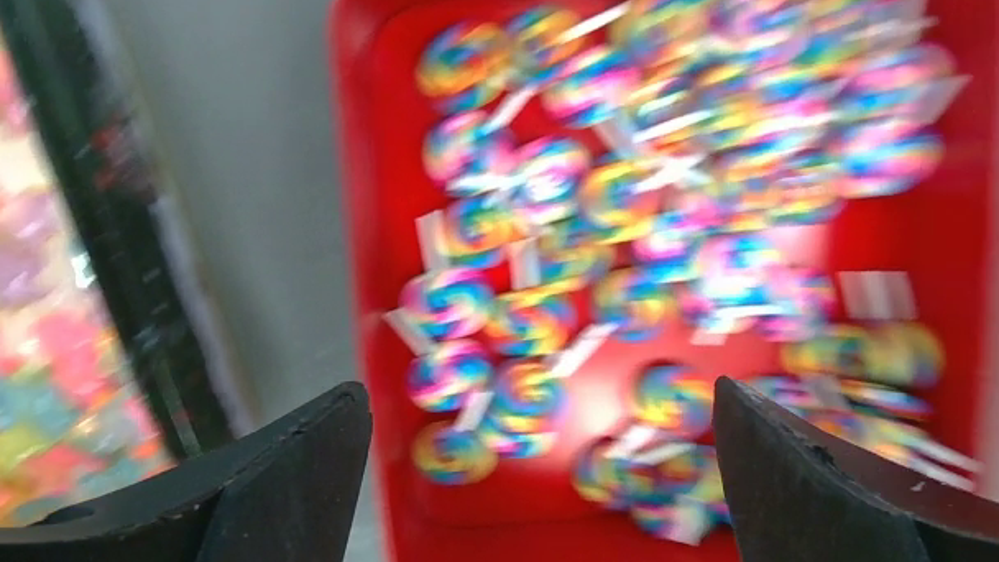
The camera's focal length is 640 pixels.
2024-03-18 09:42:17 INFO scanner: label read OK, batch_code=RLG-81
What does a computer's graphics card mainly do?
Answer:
It processes and produces the images shown on the screen.
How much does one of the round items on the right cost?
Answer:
The photo doesn't show a price, so I can't tell.
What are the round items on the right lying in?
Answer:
They are lying in a red tray or bin.
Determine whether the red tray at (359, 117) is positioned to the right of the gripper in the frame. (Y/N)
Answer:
N.
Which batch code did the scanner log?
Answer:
RLG-81
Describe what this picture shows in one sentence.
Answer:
A blurry view from above shows many rainbow-swirled, lollipop-like items with white sticks in a red container, with two dark gripper fingers at the bottom and a bin of colourful pieces on the left.
